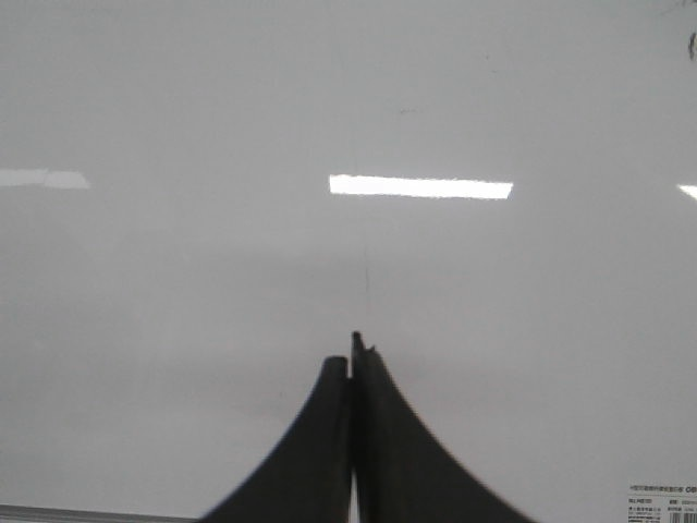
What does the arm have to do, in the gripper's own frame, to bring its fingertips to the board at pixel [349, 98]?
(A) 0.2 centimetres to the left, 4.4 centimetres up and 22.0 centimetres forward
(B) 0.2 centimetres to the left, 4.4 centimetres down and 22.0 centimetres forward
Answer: A
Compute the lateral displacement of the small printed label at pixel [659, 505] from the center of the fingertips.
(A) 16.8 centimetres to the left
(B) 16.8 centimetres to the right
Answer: B
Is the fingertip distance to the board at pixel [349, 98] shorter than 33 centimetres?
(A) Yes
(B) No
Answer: A
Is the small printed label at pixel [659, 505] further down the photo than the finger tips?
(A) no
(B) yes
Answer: B
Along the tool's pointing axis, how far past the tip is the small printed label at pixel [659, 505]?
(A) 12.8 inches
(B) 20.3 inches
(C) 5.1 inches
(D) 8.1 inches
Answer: C
